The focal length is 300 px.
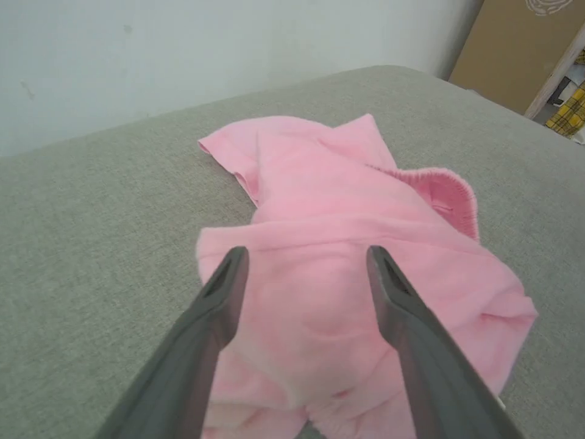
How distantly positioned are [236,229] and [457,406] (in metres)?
0.100

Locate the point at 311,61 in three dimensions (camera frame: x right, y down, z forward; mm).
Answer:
(34, -291, 556)

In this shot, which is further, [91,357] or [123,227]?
[123,227]

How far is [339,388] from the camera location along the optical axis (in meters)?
0.102

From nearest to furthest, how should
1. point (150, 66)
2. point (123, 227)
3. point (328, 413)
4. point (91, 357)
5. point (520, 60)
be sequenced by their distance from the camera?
point (328, 413), point (91, 357), point (123, 227), point (150, 66), point (520, 60)

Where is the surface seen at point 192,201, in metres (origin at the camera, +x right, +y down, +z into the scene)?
(-0.068, -0.012, 0.210)

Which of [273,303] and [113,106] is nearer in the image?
[273,303]

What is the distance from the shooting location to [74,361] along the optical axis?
0.431 feet

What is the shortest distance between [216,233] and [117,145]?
18.1cm

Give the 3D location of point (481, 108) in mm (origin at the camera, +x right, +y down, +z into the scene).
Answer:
(282, -167, 422)

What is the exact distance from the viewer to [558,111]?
3.780 feet

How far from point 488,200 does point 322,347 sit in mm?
233

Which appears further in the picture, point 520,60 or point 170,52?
point 520,60

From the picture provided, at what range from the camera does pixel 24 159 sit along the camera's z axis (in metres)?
0.235

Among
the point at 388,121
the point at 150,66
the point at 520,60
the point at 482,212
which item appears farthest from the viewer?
the point at 520,60

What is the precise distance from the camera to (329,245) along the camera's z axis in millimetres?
121

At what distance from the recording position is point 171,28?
0.396 metres

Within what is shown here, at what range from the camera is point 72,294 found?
15.3cm

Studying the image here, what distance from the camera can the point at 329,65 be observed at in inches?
23.18

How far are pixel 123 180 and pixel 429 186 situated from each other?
0.208 metres

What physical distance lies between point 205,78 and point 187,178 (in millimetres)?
302

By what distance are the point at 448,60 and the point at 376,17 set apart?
1.299ft

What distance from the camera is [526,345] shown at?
16.4 cm
